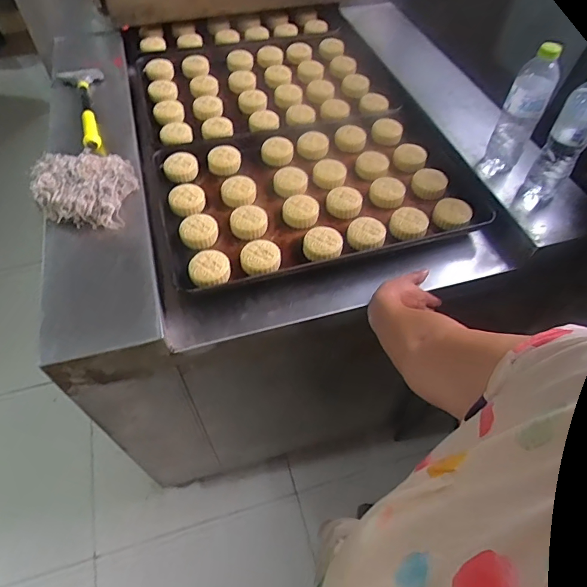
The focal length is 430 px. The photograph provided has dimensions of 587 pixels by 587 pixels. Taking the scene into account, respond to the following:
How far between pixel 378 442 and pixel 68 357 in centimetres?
112.6

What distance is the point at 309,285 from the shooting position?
2.489 ft

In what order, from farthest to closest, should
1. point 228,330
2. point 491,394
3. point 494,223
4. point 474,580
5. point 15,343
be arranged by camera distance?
point 15,343
point 494,223
point 228,330
point 491,394
point 474,580

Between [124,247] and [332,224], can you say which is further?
[332,224]

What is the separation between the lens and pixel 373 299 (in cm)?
71.9

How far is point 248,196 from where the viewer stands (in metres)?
0.85

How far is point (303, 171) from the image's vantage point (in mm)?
906

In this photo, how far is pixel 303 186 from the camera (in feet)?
2.86

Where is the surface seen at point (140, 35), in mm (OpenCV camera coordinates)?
(-424, -713, 1194)

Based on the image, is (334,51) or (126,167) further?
(334,51)

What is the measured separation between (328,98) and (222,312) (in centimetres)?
65.6

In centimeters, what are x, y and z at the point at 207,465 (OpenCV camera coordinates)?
(-23.6, 46.9, 117.9)

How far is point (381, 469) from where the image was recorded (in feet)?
4.59

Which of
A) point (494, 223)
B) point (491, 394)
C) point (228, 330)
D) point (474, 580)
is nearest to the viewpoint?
point (474, 580)

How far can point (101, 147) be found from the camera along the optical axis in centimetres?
88.6

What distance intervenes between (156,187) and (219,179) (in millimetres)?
127

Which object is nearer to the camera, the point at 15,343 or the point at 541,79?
the point at 541,79

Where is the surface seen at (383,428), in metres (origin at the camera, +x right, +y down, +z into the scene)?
(0.301, 0.451, 1.445)

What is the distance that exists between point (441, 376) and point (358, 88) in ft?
3.12

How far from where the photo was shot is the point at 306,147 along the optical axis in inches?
37.52

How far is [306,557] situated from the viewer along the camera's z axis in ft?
4.19

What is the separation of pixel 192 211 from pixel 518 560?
0.73 metres

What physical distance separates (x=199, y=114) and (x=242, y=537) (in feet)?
3.89
